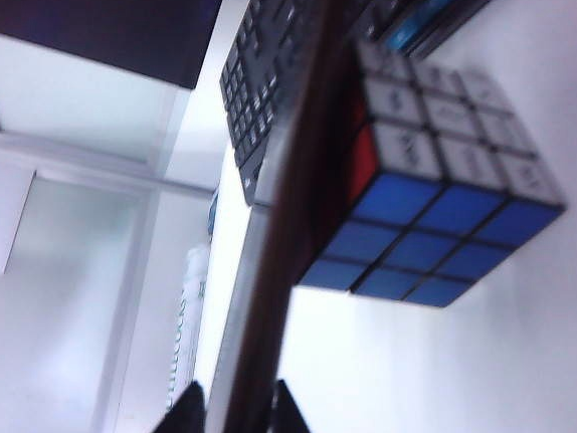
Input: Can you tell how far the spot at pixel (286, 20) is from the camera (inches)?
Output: about 11.9 inches
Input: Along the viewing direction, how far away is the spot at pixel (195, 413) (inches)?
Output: about 3.4 inches
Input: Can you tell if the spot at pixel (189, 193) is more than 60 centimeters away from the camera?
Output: yes
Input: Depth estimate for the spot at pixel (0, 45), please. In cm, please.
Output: about 54.2 centimeters
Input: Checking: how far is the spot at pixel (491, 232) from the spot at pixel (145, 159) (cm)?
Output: about 72.2 centimeters
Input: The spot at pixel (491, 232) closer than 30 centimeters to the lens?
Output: yes
